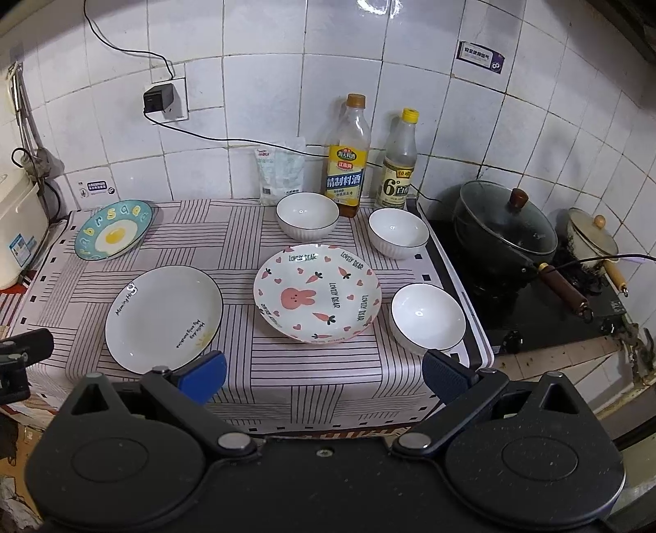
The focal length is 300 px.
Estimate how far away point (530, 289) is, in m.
0.580
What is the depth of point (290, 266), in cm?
51.1
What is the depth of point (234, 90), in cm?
48.2
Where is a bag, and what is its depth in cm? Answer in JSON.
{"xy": [281, 170], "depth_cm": 57.3}
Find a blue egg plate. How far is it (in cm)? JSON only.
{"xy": [114, 235], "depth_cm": 56.8}
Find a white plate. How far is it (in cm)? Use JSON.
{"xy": [163, 319], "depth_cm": 43.0}
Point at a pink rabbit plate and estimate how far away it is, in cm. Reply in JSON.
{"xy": [317, 292], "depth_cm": 49.3}
